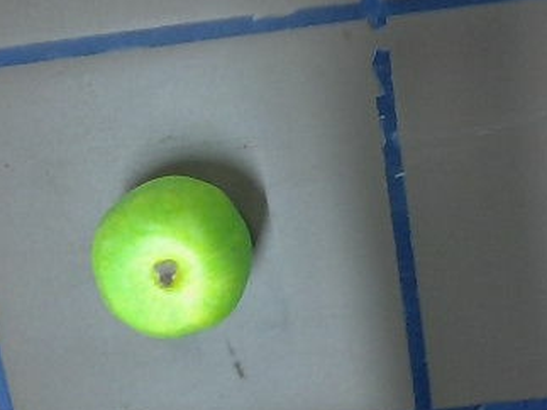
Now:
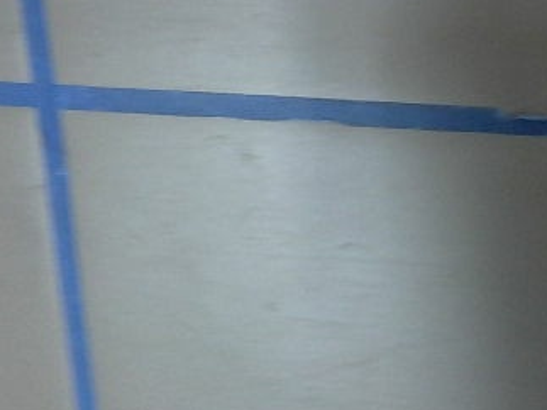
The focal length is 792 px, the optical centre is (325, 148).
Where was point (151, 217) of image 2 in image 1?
[18, 147]
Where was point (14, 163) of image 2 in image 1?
out of view
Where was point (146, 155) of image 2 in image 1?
[8, 97]
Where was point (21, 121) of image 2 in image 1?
out of view
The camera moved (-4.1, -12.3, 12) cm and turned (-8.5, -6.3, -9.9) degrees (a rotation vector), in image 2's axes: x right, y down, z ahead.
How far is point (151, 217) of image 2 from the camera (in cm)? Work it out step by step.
In image 1: (18, 147)
Lens distortion: small
With the camera's turn undone = (18, 147) rotated by (8.5, 6.3, 9.9) degrees = (125, -13)
Parallax in y = -13 - 217 = -230 px
Pixels from centre = -13 - 148 = -161 px
Depth = (focal length * move down - pixels from centre * move ahead) / parallax = (792 * (-12.3) - (-161) * 12) / (-230) = (-9741.6 - (-1932)) / (-230) = -7809.6 / (-230) = 34.0 cm
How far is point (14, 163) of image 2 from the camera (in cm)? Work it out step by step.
In image 1: out of view, so can't triangulate
Estimated depth ≈ 33.8 cm
